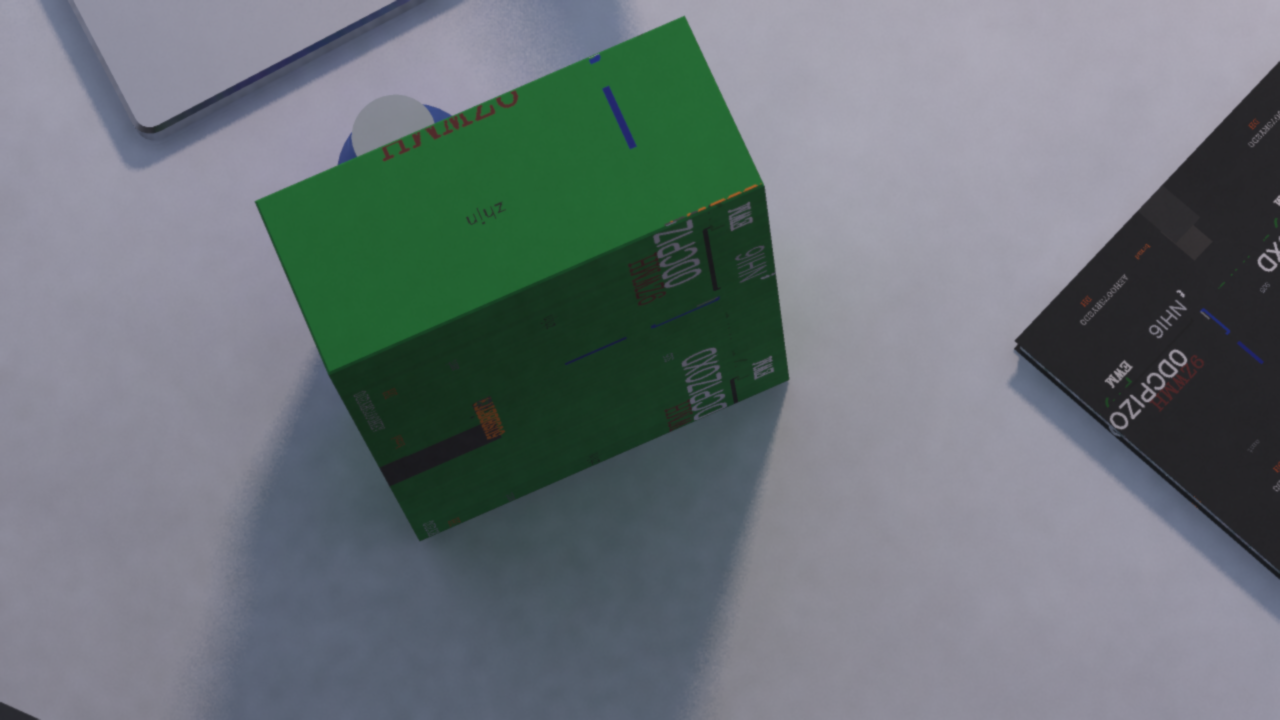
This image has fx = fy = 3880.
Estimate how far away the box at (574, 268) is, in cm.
125.0
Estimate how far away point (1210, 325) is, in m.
1.455
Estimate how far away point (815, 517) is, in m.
1.457
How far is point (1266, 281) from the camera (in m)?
1.458
